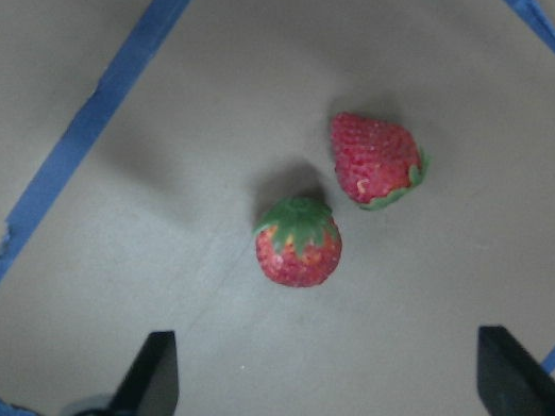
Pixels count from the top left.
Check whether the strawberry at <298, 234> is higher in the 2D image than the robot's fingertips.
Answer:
Yes.
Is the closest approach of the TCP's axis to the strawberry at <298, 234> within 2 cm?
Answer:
No.
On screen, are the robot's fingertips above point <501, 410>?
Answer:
Yes.
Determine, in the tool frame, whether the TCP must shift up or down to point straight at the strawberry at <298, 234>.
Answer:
up
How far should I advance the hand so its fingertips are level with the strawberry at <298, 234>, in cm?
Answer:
1.0
